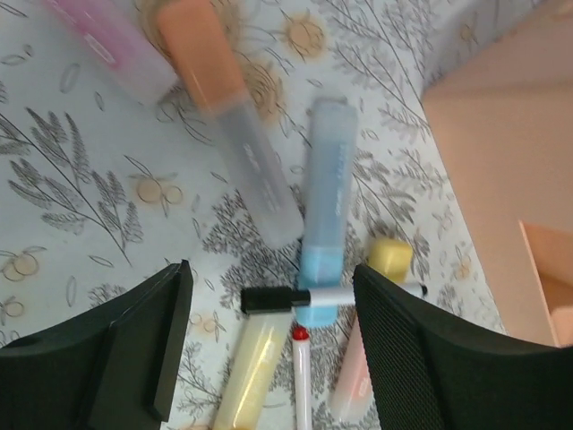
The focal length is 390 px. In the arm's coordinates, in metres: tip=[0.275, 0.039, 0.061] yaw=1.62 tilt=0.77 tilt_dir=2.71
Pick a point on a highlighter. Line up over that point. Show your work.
Highlighter: pixel (201, 53)
Going straight down, the gripper lands at: (229, 236)
Gap right in the picture ≈ -0.015 m
Gap up in the picture ≈ 0.084 m
Picture right, in the arm's axes = (cos(yaw), sin(yaw)) = (cos(1.62), sin(1.62)) = (-0.049, 0.999)
Picture up, in the arm's axes = (-sin(yaw), cos(yaw)) = (-0.999, -0.049)
Move = gap right × picture right + gap up × picture up = -0.015 × (-0.049, 0.999) + 0.084 × (-0.999, -0.049) = (-0.083, -0.019) m
New position = tip + move = (0.275, 0.039) + (-0.083, -0.019) = (0.192, 0.020) m
Length of the move = √((-0.083)² + (-0.019)²) = 0.085 m
Lined up already (within 0.02 m)? 0.085 ≥ 0.02, so no
